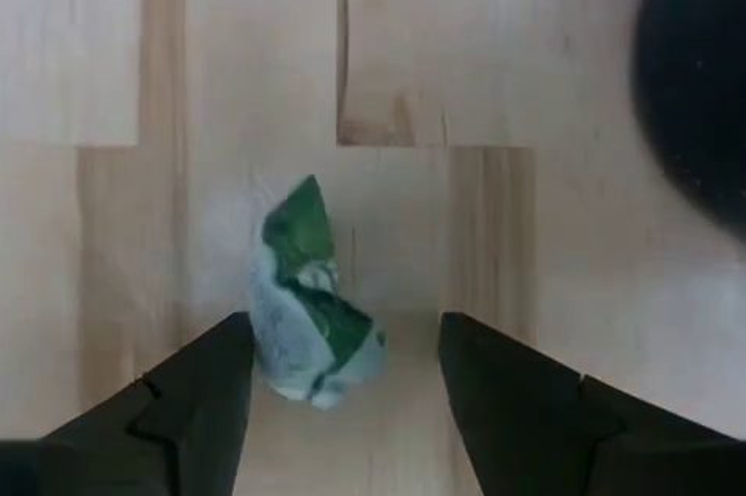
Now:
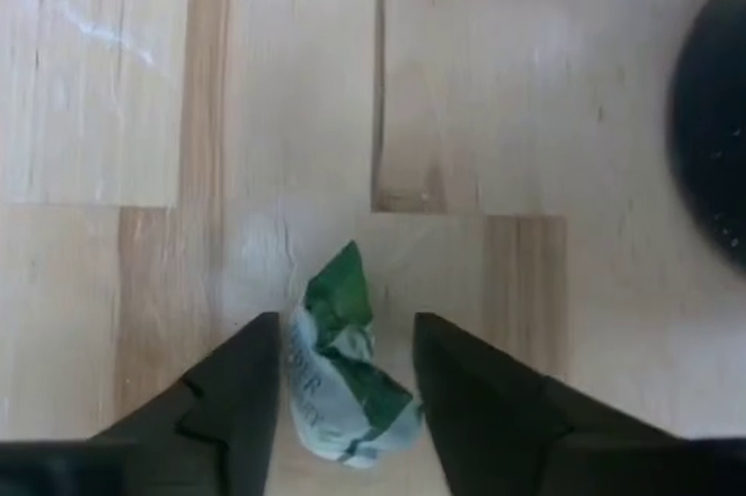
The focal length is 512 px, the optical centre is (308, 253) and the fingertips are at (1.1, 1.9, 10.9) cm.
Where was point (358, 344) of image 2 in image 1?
[321, 278]
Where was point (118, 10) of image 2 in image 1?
out of view
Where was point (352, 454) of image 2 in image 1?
[318, 390]
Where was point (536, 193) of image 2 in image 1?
[503, 125]
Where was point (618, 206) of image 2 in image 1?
[584, 136]
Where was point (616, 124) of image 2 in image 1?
[581, 58]
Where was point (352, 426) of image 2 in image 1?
[316, 358]
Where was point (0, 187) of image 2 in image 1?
out of view
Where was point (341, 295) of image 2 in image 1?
[302, 229]
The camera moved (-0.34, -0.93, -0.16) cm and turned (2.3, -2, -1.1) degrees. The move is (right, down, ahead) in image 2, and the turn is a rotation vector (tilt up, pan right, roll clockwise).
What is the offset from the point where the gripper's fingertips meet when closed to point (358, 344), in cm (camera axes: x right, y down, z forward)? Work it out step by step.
Same point in image 1: (321, 278)
Lens distortion: small
With the camera's turn undone = (321, 278) rotated by (-2.3, 2, 1.1) degrees = (338, 299)
Parallax in y = 299 − 344 = -45 px
Pixels from centre = 299 − 253 = 46 px
Depth = (focal length × move down − pixels from centre × move ahead) / parallax = (512 × (-0.93) − 46 × (-0.16)) / (-45) = (-476.16 − (-7.36)) / (-45) = -468.8 / (-45) = 10.4 cm
Right of the camera = (x − centre x) × depth / focal length = (358 − 308) × 10.4 / 512 = 1.0 cm
Down from the camera = (y − centre y) × depth / focal length = (344 − 253) × 10.4 / 512 = 1.8 cm
Offset = (right, down, depth) − fingertips = (1.0, 1.8, 10.4) − (1.1, 1.9, 10.9) = (-0.1, -0.1, -0.5) cm
Is that point where the fingertips would close? yes
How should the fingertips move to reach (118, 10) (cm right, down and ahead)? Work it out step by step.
Same point in image 1: out of view, so can't triangulate
Estimated depth ≈ 12.0 cm
Right of the camera = (x − centre x) × depth / focal length = (118 − 308) × 12.0 / 512 = -4.5 cm
Down from the camera = (y − centre y) × depth / focal length = (10 − 253) × 12.0 / 512 = -5.7 cm
Offset = (right, down, depth) − fingertips = (-4.5, -5.7, 12.0) − (1.1, 1.9, 10.9) = (-5.6, -7.6, 1.1) cm
Is that point where the fingertips would close? no
